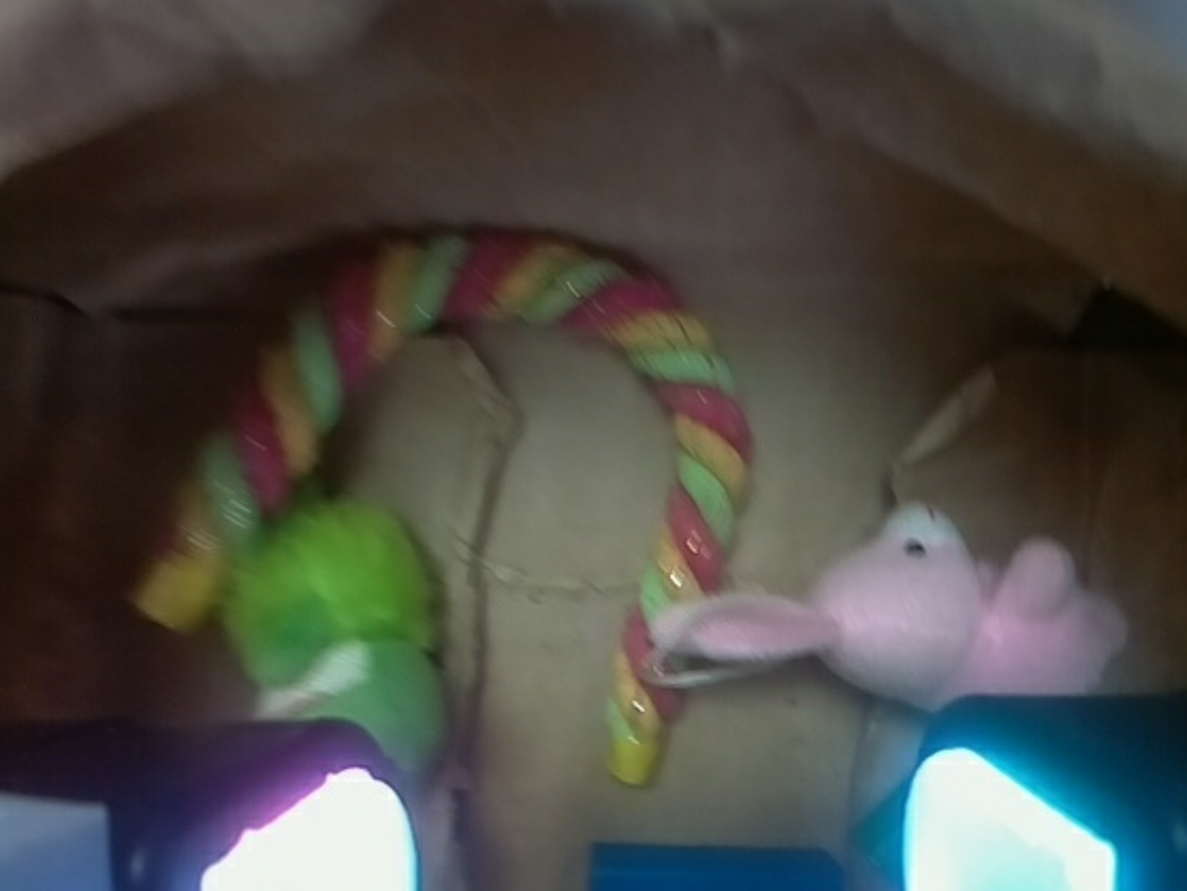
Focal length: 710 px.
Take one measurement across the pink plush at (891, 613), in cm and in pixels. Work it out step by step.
Actual size ~ 4.1 cm
Edge pixels: (877, 693), (912, 504)
Size in the image = sqrt((912 - 877)**2 + (693 - 504)**2) = 192 px
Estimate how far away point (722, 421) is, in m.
0.17
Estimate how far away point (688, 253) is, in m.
0.16
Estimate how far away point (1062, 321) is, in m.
0.17
